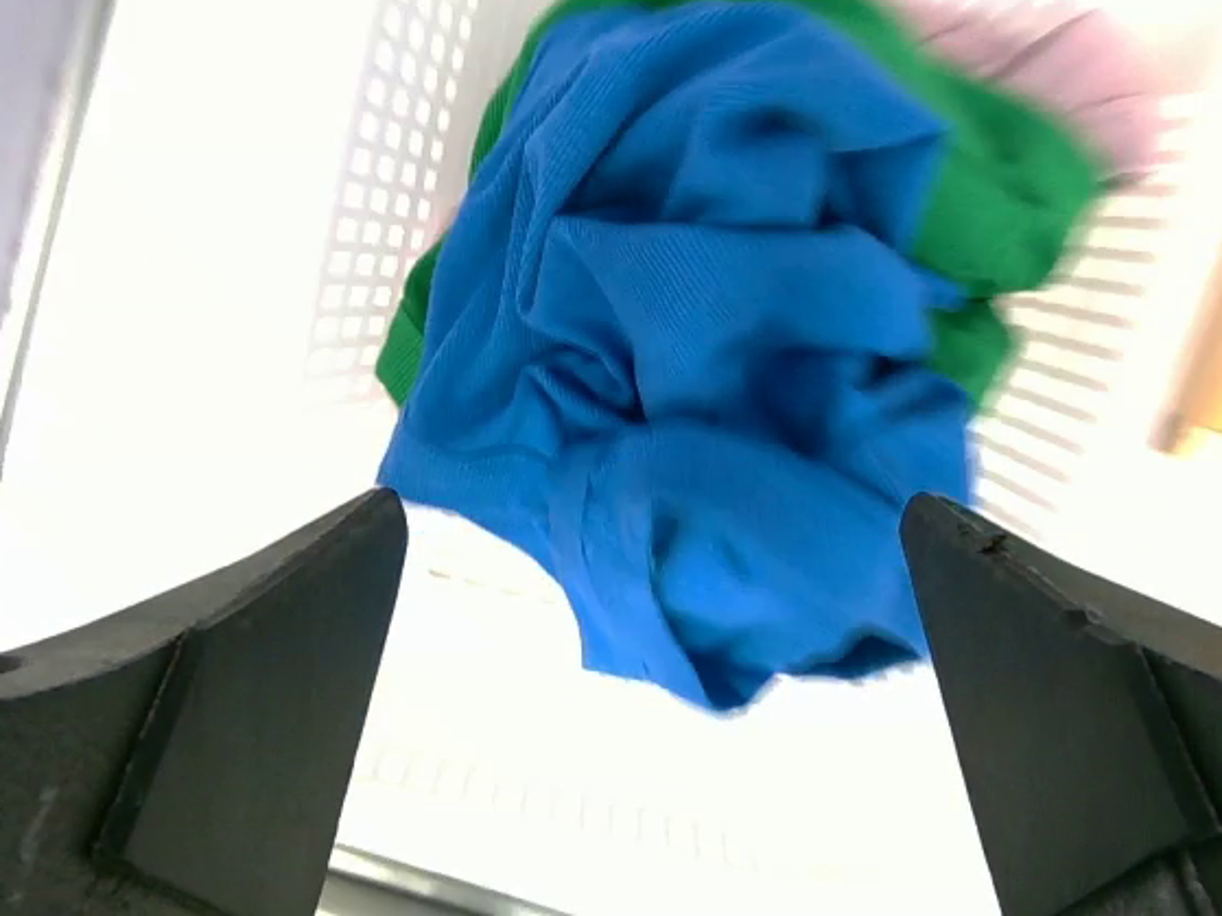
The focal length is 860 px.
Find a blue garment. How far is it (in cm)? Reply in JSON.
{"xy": [676, 392], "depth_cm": 21.7}
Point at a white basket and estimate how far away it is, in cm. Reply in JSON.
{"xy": [315, 31], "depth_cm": 33.1}
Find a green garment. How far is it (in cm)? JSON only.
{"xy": [1015, 182], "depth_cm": 25.2}
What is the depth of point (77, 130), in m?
0.340
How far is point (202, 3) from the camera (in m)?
0.327
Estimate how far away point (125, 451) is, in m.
0.360
